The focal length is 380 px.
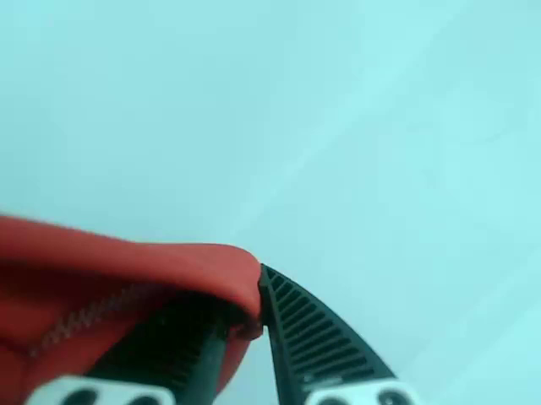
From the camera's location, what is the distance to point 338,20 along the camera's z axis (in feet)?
1.300

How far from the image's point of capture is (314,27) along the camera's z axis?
392mm

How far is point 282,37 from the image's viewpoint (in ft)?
1.273

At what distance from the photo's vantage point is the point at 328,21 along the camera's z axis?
39.5 cm

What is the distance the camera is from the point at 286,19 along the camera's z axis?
388mm

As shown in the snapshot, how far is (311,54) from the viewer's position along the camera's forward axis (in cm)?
39.4

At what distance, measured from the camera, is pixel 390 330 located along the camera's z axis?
0.410m
